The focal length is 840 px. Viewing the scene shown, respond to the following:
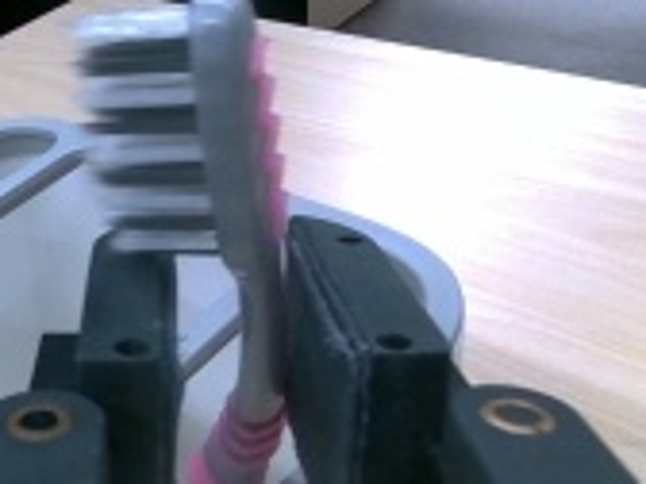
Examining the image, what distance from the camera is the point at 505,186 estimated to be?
0.37 m

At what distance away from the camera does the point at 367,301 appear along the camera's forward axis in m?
0.09

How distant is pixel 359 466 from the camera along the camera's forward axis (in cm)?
7.9

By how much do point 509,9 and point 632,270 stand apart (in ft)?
6.17

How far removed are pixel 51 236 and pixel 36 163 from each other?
0.070ft

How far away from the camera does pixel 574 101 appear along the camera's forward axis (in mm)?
416

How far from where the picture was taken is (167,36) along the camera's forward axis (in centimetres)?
8.6

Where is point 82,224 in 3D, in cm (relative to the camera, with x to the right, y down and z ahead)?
(-6.5, -0.5, 21.9)

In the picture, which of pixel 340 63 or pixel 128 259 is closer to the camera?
pixel 128 259

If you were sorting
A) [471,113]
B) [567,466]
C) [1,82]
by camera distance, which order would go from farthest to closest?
[1,82]
[471,113]
[567,466]

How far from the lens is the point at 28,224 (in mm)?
200

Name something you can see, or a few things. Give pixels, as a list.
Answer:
- toothbrush [232, 163]

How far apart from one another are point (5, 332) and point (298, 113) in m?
0.25

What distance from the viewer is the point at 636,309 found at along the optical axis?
0.998 feet

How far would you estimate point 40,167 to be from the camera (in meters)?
0.20

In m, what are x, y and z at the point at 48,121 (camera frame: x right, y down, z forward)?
(-0.074, -0.033, 0.217)

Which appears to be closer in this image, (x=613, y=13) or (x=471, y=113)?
(x=471, y=113)

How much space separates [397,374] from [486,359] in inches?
8.62
